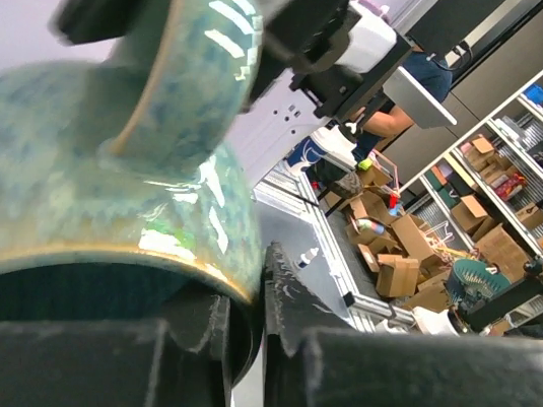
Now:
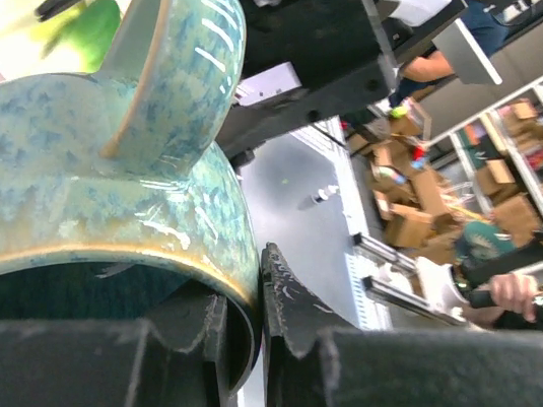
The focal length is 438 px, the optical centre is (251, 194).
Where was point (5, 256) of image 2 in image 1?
moved
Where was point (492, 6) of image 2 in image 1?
[433, 54]
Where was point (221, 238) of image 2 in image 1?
moved
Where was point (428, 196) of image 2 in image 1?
[411, 241]
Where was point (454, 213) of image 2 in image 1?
[440, 254]
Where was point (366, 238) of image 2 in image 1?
[358, 296]
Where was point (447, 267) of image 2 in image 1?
[445, 313]
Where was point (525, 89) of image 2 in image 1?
[479, 125]
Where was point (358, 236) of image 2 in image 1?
[350, 296]
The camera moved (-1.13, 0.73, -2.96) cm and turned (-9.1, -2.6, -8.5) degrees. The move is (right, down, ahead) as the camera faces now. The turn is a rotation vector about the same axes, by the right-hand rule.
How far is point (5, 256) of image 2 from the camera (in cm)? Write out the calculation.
Same point in image 1: it moved, so can't triangulate
Estimated depth ≈ 7.9 cm
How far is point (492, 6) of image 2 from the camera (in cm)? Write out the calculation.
Same point in image 1: (433, 54)
Lens distortion: small
With the camera's turn undone = (433, 54) rotated by (9.1, 2.6, 8.5) degrees = (495, 2)
Disparity in y = 2 - 6 = -4 px, too small to triangulate
Estimated depth ≈ 94.0 cm
